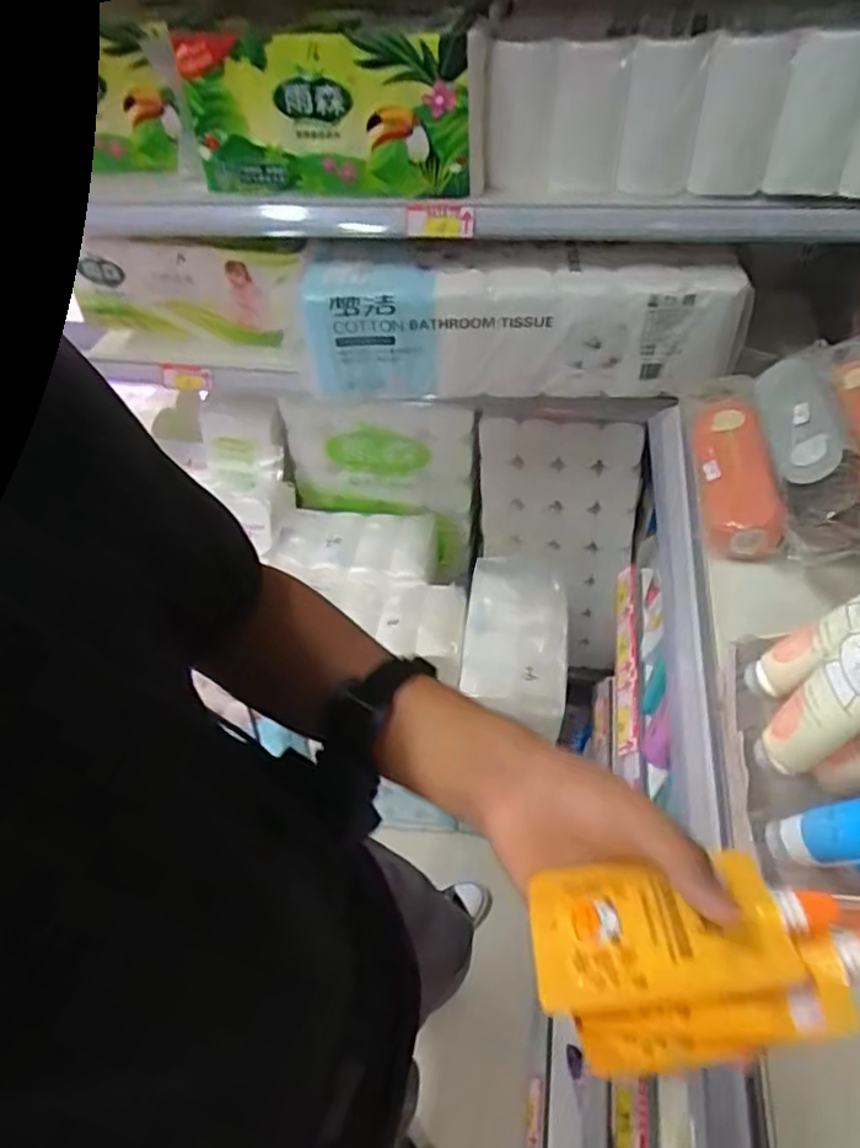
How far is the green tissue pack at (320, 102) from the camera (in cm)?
94.5
